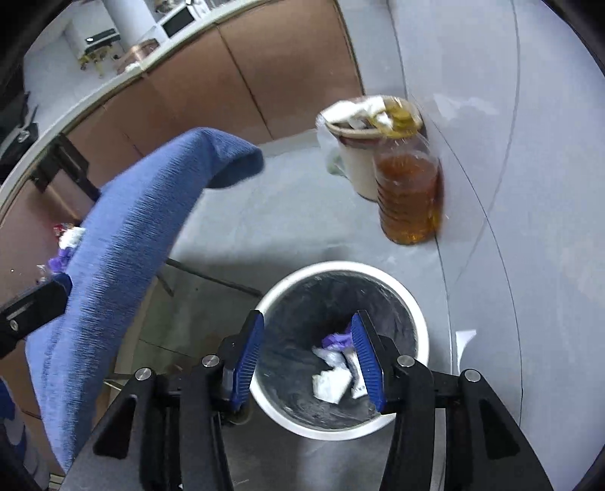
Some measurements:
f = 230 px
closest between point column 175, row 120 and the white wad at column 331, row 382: The white wad at column 331, row 382
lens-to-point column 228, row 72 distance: 70.1 cm
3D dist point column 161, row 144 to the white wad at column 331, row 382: 115.4 cm
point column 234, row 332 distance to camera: 62.9 cm
